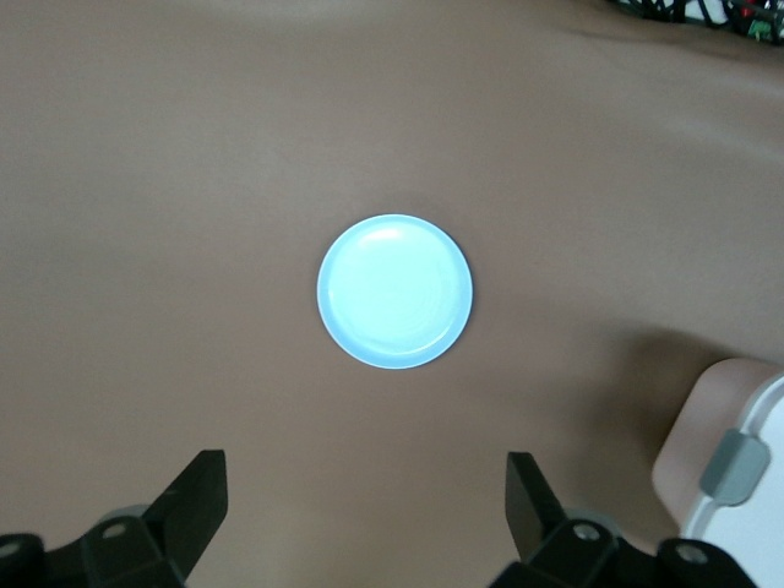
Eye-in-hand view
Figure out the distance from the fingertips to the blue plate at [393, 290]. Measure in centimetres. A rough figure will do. I estimate 42 centimetres.
